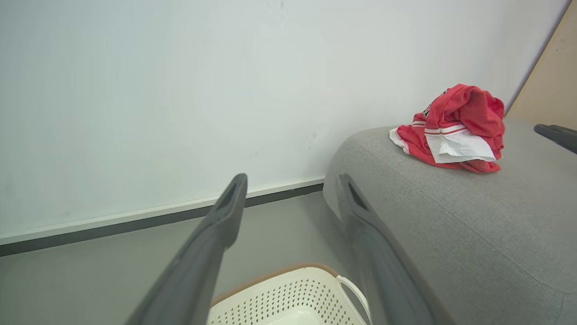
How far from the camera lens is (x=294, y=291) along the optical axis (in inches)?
18.90

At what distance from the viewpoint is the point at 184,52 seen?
47.3 cm

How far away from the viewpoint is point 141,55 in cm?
44.3

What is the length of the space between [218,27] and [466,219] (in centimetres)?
61.7

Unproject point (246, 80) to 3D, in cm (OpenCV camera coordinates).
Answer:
(-10.2, -20.4, 55.6)

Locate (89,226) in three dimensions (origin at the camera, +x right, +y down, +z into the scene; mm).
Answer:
(-517, 167, 547)

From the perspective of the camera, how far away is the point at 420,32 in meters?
0.699

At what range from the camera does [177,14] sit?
436 millimetres

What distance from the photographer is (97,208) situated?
0.549 m

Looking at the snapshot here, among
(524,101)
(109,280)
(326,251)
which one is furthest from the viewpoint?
(524,101)

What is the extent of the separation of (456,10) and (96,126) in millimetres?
1085

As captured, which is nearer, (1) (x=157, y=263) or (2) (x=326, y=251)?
(1) (x=157, y=263)

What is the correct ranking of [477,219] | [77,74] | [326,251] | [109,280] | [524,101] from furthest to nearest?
[524,101], [326,251], [109,280], [77,74], [477,219]

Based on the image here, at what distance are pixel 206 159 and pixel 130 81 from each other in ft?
0.813

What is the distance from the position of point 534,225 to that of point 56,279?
98.9 cm

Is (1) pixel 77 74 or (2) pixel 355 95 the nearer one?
(1) pixel 77 74

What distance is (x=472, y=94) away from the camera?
410 millimetres

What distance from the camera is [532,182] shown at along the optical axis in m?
0.438

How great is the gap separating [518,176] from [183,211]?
862 millimetres

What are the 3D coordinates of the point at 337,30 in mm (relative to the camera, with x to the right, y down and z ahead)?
(132, -348, 588)

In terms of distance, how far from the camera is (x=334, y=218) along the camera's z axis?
67.1 cm

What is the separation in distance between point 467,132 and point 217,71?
56.2 centimetres

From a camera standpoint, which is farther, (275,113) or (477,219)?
(275,113)
